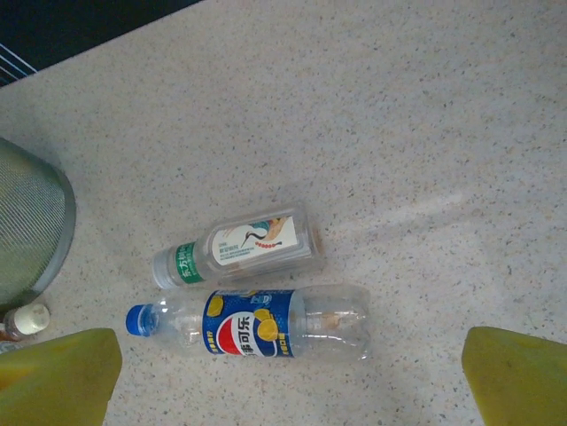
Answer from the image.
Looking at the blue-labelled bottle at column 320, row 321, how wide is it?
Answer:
0.053 m
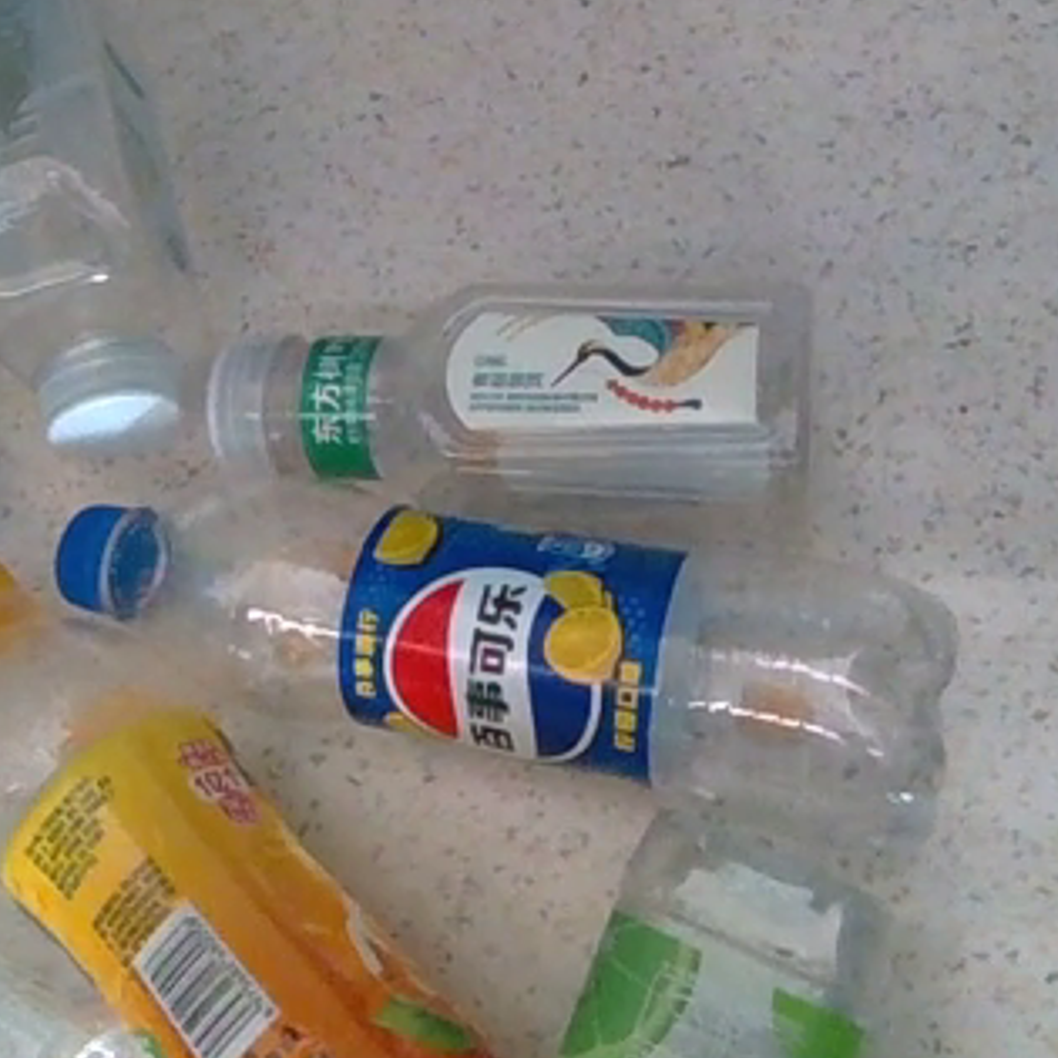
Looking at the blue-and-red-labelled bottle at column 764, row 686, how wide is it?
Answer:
0.053 m
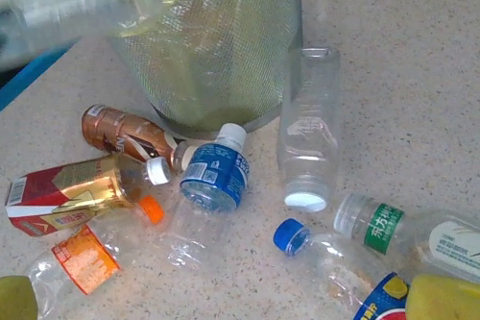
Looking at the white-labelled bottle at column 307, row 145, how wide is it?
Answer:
0.050 m
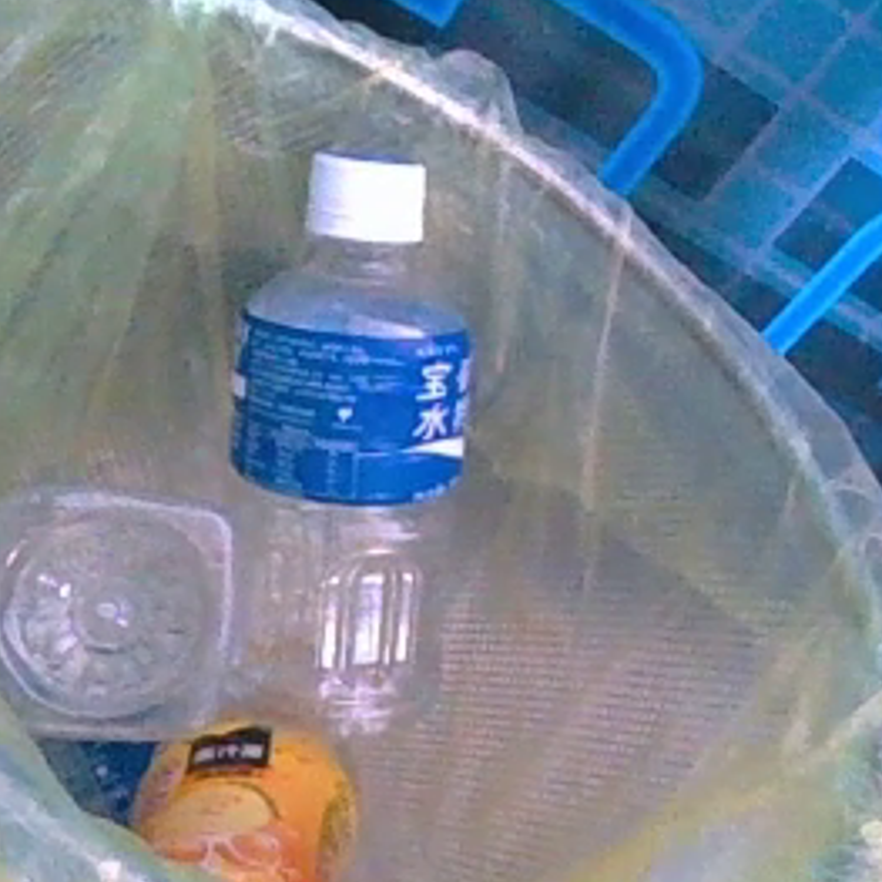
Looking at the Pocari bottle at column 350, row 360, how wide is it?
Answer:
0.060 m
